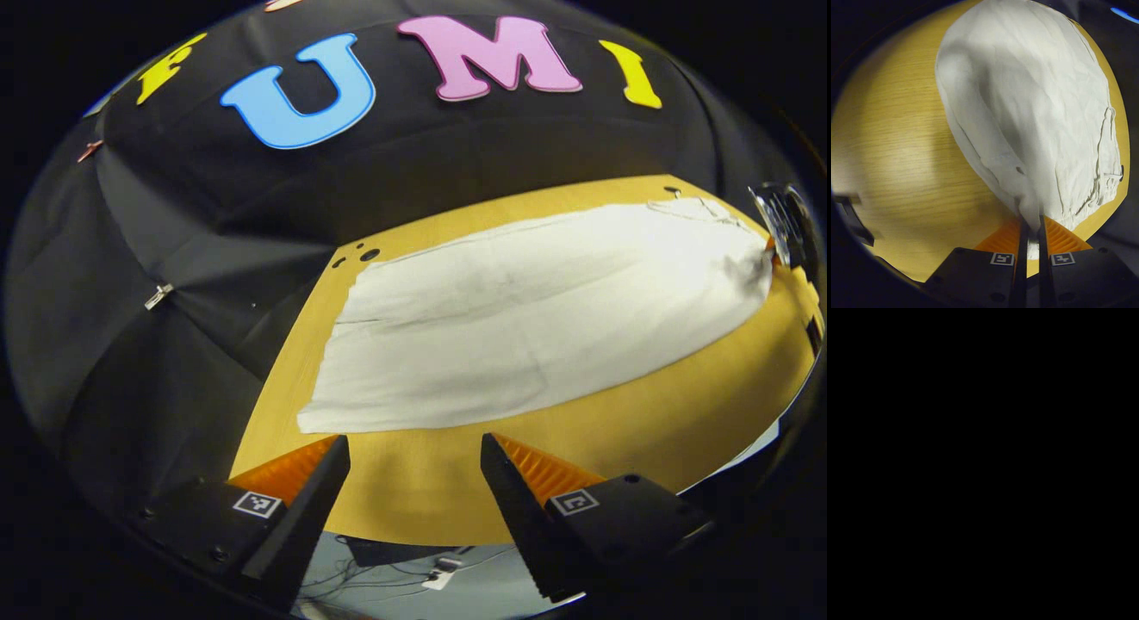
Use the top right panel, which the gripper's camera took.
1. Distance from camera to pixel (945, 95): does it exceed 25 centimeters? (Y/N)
N
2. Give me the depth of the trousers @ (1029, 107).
12.2 centimeters
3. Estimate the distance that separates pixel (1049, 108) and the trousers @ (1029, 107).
2.9 centimeters
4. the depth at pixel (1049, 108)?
13.2 centimeters
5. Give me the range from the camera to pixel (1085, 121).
16.0 centimeters
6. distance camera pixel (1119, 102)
24.8 centimeters
